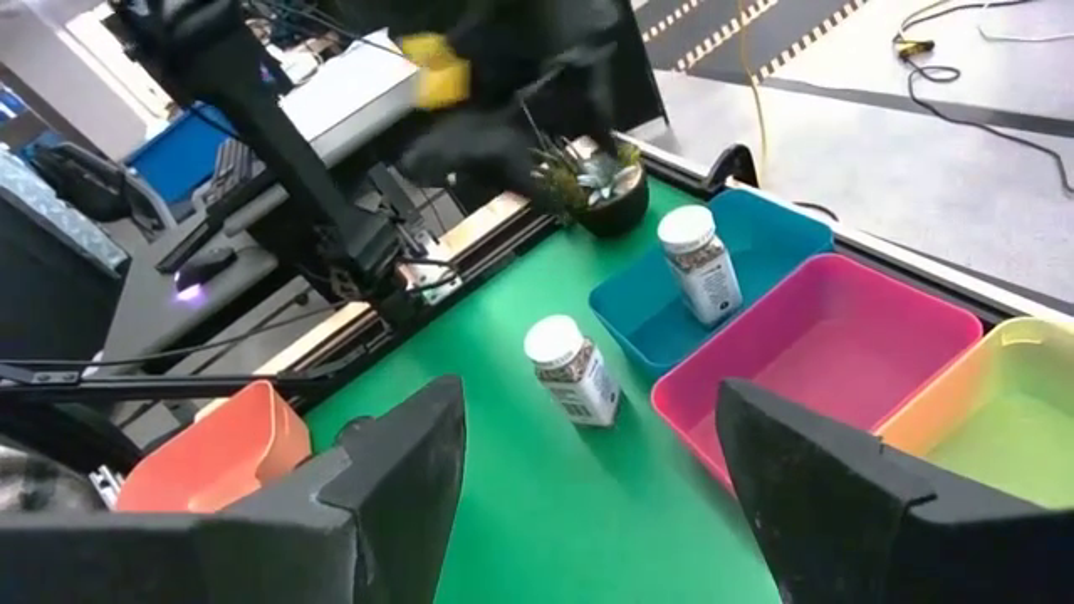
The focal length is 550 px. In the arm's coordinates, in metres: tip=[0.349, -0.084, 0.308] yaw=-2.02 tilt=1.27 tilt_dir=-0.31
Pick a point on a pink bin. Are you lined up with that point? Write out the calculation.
Pink bin: at (844, 341)
Where the gripper would land if lowered vertically: below the picture
Error right in the picture ≈ 0.120 m
Error up in the picture ≈ 0.246 m
Picture right, in the arm's axes = (cos(yaw), sin(yaw)) = (cos(-2.02), sin(-2.02)) = (-0.434, -0.901)
Picture up, in the arm's axes = (-sin(yaw), cos(yaw)) = (0.901, -0.434)
Move = error right * picture right + error up * picture up = 0.120 * (-0.434, -0.901) + 0.246 * (0.901, -0.434) = (0.170, -0.215) m
Target = tip + move = (0.349, -0.084) + (0.170, -0.215) = (0.519, -0.299) m
Length of the move = sqrt(0.170^2 + (-0.215)^2) = 0.274 m
Lined up (within 0.02 m)? 0.274 >= 0.02, so no
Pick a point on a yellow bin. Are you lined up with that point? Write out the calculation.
Yellow bin: at (985, 421)
Where the gripper would land if lowered vertically: below the picture
Error right in the picture ≈ 0.169 m
Error up in the picture ≈ 0.151 m
Picture right, in the arm's axes = (cos(yaw), sin(yaw)) = (cos(-2.02), sin(-2.02)) = (-0.434, -0.901)
Picture up, in the arm's axes = (-sin(yaw), cos(yaw)) = (0.901, -0.434)
Move = error right * picture right + error up * picture up = 0.169 * (-0.434, -0.901) + 0.151 * (0.901, -0.434) = (0.063, -0.218) m
Target = tip + move = (0.349, -0.084) + (0.063, -0.218) = (0.412, -0.302) m
Length of the move = sqrt(0.063^2 + (-0.218)^2) = 0.227 m
Lined up (within 0.02 m)? 0.227 >= 0.02, so no
